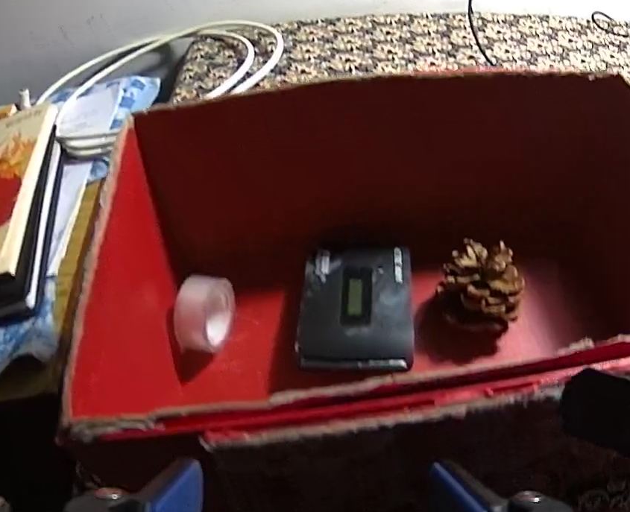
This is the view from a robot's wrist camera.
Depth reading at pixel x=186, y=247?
~344 mm
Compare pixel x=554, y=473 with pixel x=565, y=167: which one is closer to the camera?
pixel x=554, y=473
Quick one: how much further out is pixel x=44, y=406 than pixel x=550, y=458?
~131 mm
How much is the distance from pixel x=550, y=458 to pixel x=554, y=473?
~22 mm
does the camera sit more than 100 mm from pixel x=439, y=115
yes
